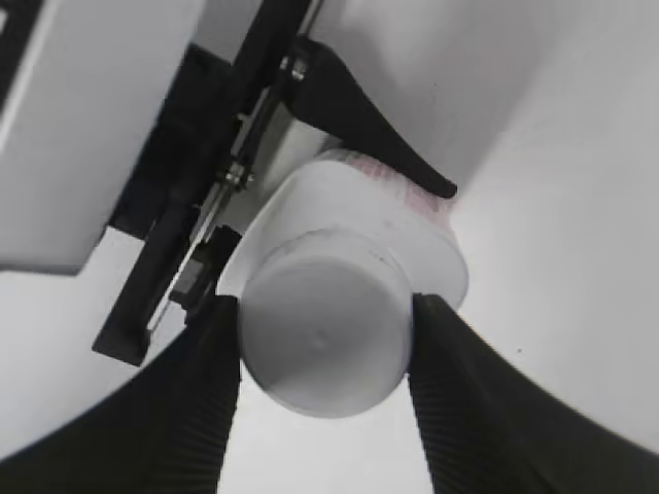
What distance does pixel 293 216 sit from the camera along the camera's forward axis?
0.398 ft

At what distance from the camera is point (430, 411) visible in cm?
10.3

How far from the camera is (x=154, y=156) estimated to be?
134mm

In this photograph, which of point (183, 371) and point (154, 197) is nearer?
point (183, 371)

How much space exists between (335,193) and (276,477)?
0.641 feet

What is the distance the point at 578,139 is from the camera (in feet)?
0.649

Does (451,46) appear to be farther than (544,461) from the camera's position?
Yes

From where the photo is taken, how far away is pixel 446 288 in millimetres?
126

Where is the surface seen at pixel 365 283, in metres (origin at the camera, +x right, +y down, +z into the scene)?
(0.007, 0.011, 0.103)

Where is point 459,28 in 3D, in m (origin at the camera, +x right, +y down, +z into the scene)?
(0.048, -0.076, 0.193)

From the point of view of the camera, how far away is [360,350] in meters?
0.106

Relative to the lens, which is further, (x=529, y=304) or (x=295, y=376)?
(x=529, y=304)

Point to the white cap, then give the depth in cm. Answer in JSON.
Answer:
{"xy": [321, 334], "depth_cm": 10.6}

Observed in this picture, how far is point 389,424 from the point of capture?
242 millimetres

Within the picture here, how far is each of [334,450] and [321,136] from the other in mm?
153

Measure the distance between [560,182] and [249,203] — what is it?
5.09 inches

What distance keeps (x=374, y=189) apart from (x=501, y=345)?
5.43 inches

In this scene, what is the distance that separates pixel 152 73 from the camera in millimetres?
84
